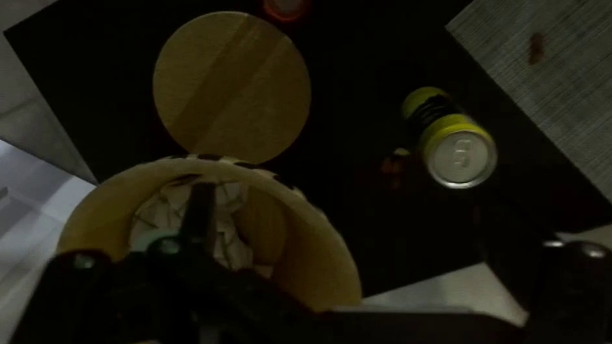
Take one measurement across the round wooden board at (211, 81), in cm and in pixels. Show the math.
Actual span ≈ 18.4 cm
Endpoints: (153, 71), (311, 99)
Apparent span = sqrt((311 - 153)^2 + (99 - 71)^2) = 160 px
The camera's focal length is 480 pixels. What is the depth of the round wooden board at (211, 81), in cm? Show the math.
Depth = focal length * actual span / apparent span = 480 * 18.4 / 160 = 55.2 cm
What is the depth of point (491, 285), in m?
0.594
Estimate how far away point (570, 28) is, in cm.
48.5
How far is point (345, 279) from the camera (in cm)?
45.6
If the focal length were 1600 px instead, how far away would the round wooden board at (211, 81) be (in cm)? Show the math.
Depth = focal length * actual span / apparent span = 1600 * 18.4 / 160 = 184.0 cm
